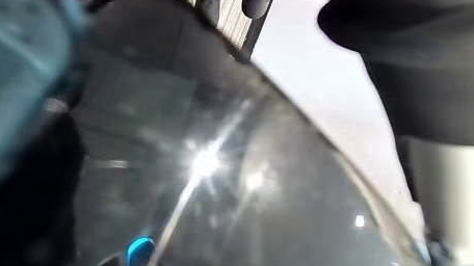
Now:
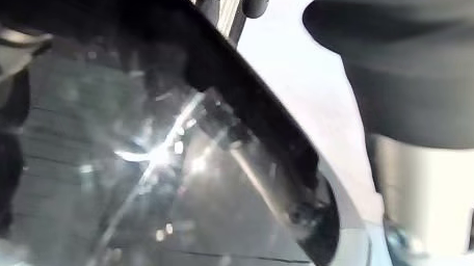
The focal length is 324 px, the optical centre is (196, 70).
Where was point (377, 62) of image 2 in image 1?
on the gripper
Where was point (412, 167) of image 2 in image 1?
on the gripper
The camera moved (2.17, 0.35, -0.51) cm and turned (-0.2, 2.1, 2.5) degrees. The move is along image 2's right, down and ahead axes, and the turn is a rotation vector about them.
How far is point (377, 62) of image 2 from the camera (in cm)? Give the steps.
Same point in image 1: it moves with the camera, so can't triangulate
Estimated depth ≈ 5.9 cm
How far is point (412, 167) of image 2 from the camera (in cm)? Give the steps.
Same point in image 1: it moves with the camera, so can't triangulate
Estimated depth ≈ 6.7 cm
